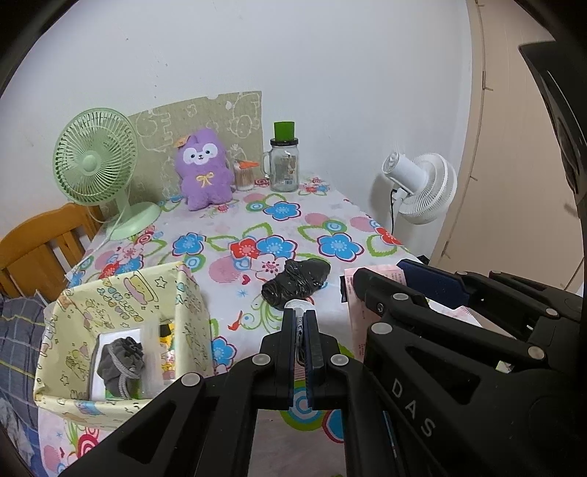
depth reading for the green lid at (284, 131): 49.5 cm
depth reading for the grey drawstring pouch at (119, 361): 14.5 cm
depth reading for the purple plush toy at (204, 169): 49.1 cm
